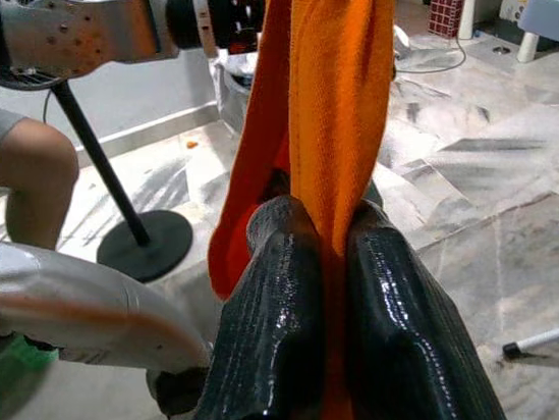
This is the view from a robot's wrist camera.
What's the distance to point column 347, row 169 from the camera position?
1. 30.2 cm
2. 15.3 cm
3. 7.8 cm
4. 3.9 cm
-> 3
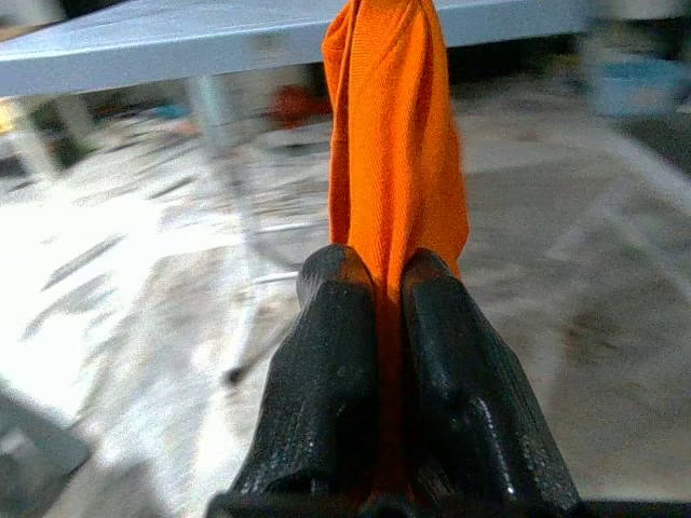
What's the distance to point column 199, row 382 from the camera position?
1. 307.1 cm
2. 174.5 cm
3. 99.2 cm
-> 3
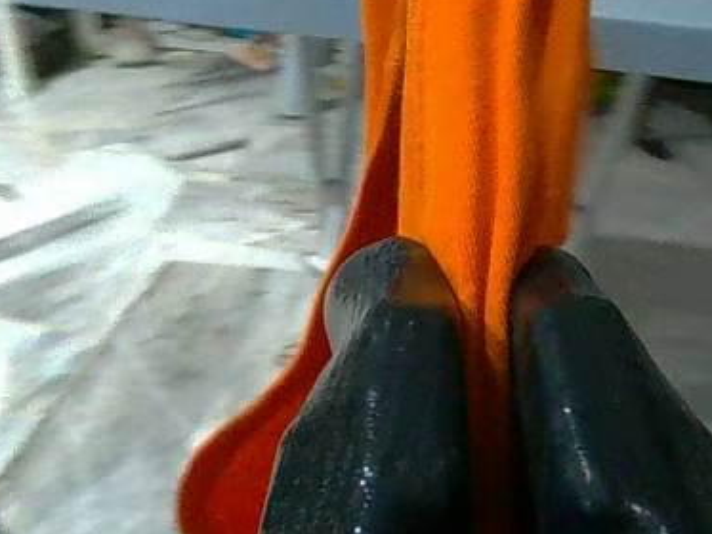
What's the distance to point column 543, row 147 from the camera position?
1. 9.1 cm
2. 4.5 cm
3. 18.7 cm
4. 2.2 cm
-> 1
